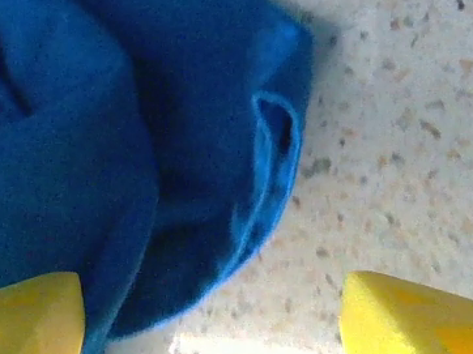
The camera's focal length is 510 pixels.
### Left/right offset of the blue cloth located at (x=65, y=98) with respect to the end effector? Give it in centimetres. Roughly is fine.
3 centimetres left

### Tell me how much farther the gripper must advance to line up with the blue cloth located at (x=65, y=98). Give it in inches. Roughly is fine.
About 1 inch

